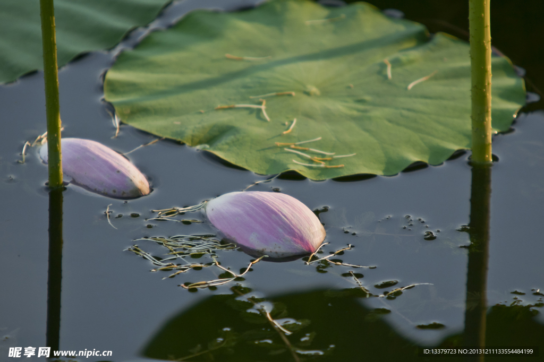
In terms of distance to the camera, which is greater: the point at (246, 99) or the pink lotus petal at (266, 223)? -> The point at (246, 99) is more distant.
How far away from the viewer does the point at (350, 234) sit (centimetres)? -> Close to 56.3 centimetres.
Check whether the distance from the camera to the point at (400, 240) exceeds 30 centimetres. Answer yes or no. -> Yes
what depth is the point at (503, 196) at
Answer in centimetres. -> That's 60.1 centimetres.
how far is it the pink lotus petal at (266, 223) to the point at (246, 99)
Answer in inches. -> I'd say 7.9 inches.
